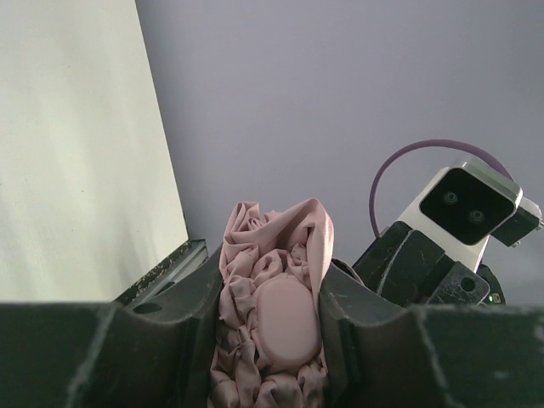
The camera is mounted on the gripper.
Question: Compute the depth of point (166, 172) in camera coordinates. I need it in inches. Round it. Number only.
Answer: 28

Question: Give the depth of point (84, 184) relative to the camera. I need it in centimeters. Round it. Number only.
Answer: 45

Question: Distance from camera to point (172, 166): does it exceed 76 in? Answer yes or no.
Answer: No

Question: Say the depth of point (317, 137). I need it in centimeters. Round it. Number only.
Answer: 76

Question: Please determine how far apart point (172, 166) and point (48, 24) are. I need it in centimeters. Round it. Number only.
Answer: 41

